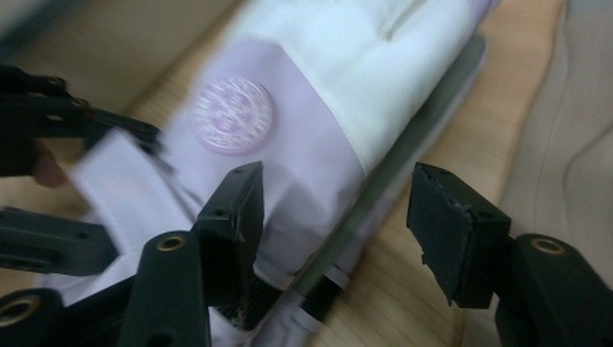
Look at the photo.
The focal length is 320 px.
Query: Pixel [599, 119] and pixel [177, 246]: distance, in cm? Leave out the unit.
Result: 18.6
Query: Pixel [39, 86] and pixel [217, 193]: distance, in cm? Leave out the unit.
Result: 15.3
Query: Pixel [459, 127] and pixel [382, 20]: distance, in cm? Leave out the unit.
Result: 7.8
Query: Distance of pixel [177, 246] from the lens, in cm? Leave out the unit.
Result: 6.3
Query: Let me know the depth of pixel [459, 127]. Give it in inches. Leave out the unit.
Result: 6.5
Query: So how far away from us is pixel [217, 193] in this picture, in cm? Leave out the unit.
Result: 7.7
